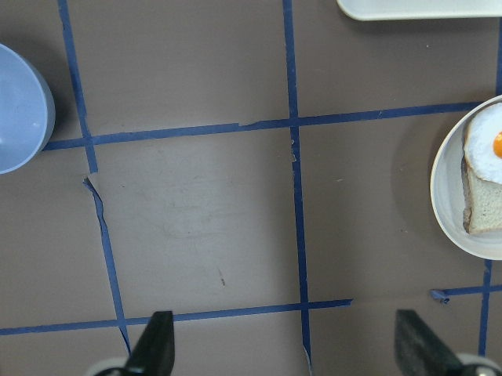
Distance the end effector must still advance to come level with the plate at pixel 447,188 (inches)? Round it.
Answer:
about 11 in
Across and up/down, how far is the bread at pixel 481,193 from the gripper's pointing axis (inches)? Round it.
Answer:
right by 10 in and up by 1 in
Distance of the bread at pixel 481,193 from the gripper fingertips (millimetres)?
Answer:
about 371 mm
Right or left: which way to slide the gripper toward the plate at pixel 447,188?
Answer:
right
